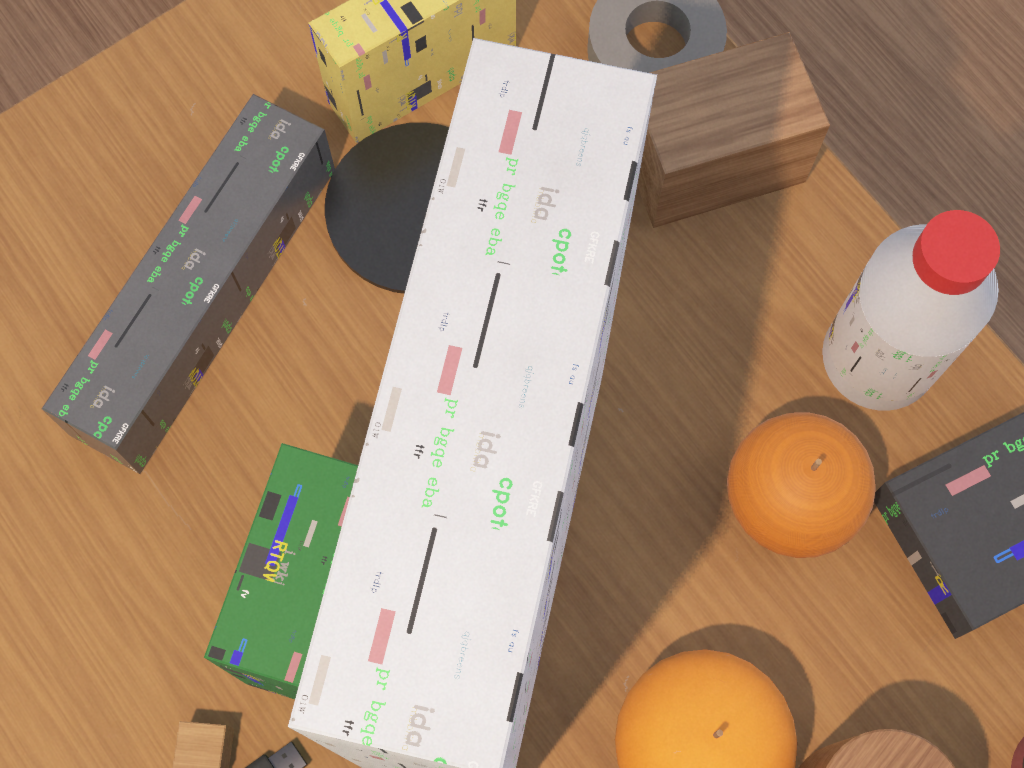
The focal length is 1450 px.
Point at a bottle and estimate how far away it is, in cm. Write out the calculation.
Pixel: (913, 310)
Edge pixels: (865, 266), (963, 349)
Size in the image = sqrt((963 - 865)^2 + (349 - 266)^2) = 128 px
True size: about 5.2 cm
Distance = focal length * true size / size in the image = 1450 * 5.2 / 128 = 58.9 cm
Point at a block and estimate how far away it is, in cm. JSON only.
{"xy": [729, 130], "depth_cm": 64.5}
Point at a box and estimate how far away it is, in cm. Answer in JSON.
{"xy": [400, 53], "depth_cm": 66.0}
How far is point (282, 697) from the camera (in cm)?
62.7
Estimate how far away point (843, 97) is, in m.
1.633
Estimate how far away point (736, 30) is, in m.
1.660
